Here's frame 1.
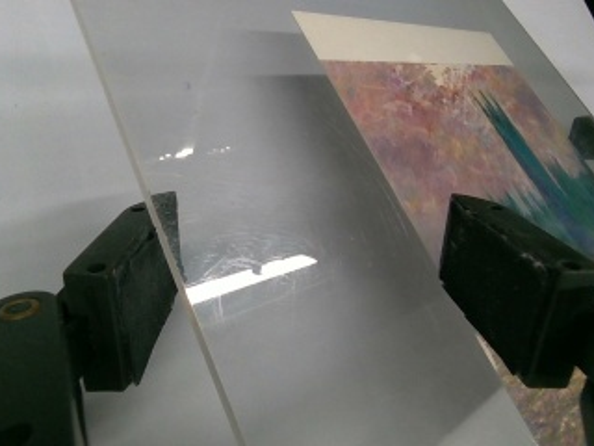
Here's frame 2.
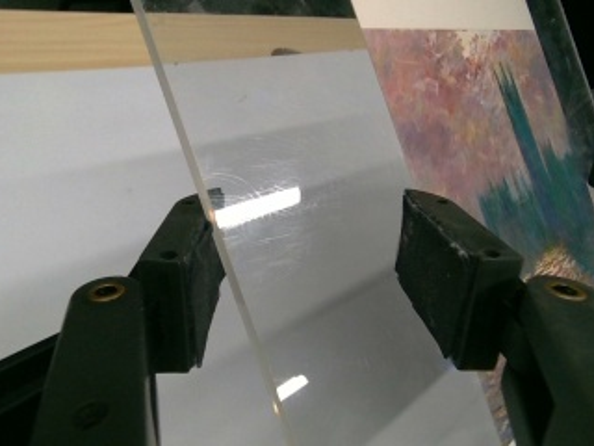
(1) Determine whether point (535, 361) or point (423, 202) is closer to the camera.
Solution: point (535, 361)
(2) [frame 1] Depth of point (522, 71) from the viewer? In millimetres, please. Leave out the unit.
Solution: 211
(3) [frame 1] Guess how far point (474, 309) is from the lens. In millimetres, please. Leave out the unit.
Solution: 90
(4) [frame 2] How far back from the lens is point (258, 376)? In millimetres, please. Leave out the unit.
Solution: 200
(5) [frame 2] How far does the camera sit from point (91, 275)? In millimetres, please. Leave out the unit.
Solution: 196
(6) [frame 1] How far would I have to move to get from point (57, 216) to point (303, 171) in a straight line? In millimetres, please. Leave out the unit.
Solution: 82
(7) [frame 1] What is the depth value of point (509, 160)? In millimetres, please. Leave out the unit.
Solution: 159
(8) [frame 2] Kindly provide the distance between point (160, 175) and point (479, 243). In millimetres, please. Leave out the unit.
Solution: 209
